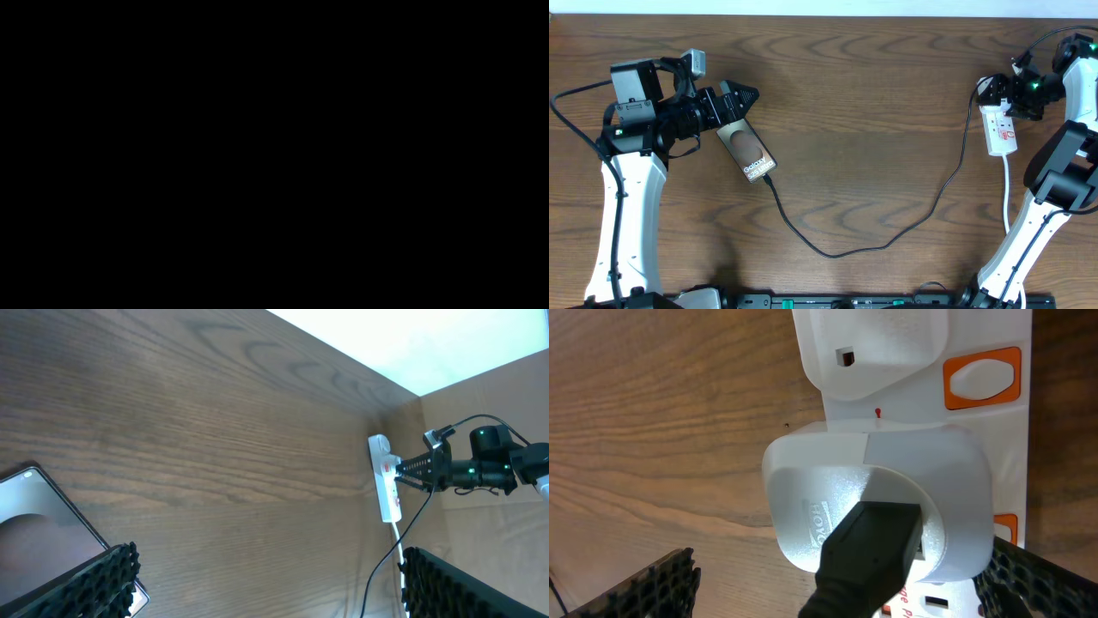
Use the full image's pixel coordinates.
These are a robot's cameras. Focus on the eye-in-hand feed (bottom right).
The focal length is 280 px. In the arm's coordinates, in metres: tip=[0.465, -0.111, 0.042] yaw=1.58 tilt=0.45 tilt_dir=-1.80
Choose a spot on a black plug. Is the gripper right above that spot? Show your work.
Black plug: pixel (870, 545)
Going straight down, the gripper lands at: (820, 564)
Offset right in the image ≈ 0.023 m
Offset up in the image ≈ 0.032 m
Image right, in the arm's axes = (cos(yaw), sin(yaw)) = (cos(1.58), sin(1.58)) = (-0.009, 1.000)
Image up, in the arm's axes = (-sin(yaw), cos(yaw)) = (-1.000, -0.009)
Move = offset right × image right + offset up × image up = 0.023 × (-0.009, 1.000) + 0.032 × (-1.000, -0.009) = (-0.032, 0.023) m
New position = tip + move = (0.465, -0.111) + (-0.032, 0.023) = (0.433, -0.088) m
Distance to move = √((-0.032)² + 0.023²) = 0.039 m
Lined up (within 0.02 m)? 0.039 ≥ 0.02, so no
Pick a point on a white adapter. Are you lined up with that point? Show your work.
White adapter: pixel (875, 498)
Going straight down, the gripper lands at: (820, 564)
Offset right in the image ≈ 0.019 m
Offset up in the image ≈ 0.033 m
Image right, in the arm's axes = (cos(yaw), sin(yaw)) = (cos(1.58), sin(1.58)) = (-0.009, 1.000)
Image up, in the arm's axes = (-sin(yaw), cos(yaw)) = (-1.000, -0.009)
Move = offset right × image right + offset up × image up = 0.019 × (-0.009, 1.000) + 0.033 × (-1.000, -0.009) = (-0.033, 0.019) m
New position = tip + move = (0.465, -0.111) + (-0.033, 0.019) = (0.432, -0.092) m
Distance to move = √((-0.033)² + 0.019²) = 0.038 m
Lined up (within 0.02 m)? 0.038 ≥ 0.02, so no
